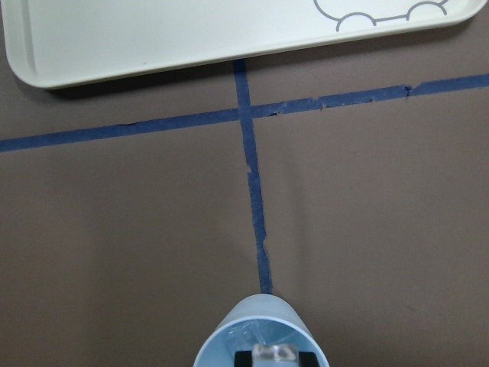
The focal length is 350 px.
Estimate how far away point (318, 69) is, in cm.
27.7
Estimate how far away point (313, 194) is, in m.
0.274
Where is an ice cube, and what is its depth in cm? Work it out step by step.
Location: (275, 353)
Edge pixels: (251, 355), (298, 355)
Size in pixels = 298 − 251 = 47 px
Actual size ≈ 2.1 cm
Distance = focal length × actual size / size in pixels = 350 × 2.1 / 47 = 15.6 cm
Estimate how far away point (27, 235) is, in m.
0.288
